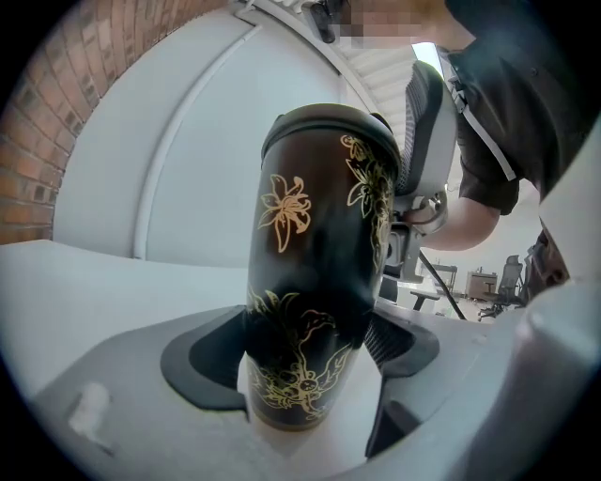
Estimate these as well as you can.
The actual distance between point column 235, row 191 and point column 326, row 143 is close to 54.7 centimeters.
Of the pair point column 326, row 143 and point column 200, row 207, the one farther out is point column 200, row 207.
In the real scene, point column 331, row 176 and point column 197, row 156 are separated by 58.6 centimeters, point to point.
The camera sees point column 344, row 136 at a depth of 6.9 centimeters.
The depth at point column 235, row 191 is 52.1 centimeters.
